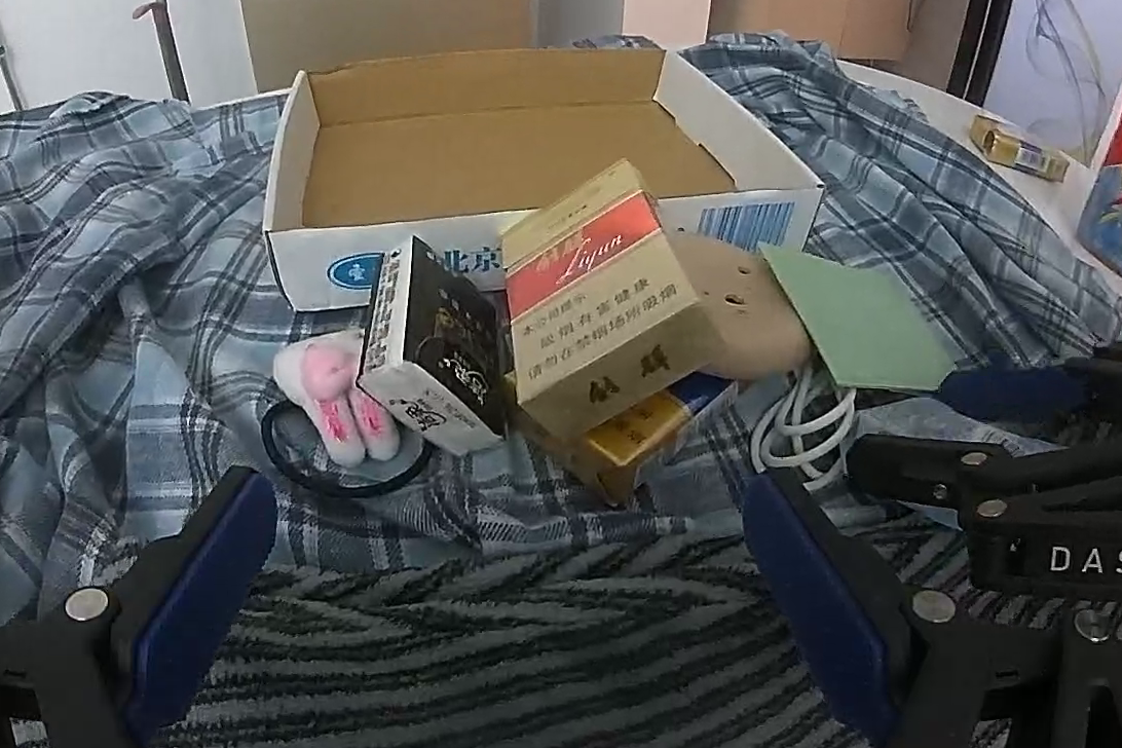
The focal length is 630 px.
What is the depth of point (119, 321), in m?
0.232
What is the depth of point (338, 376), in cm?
19.3
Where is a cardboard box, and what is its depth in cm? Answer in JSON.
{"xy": [610, 320], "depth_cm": 16.7}
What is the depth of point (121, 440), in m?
0.192
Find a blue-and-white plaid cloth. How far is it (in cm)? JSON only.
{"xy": [34, 403], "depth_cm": 18.8}
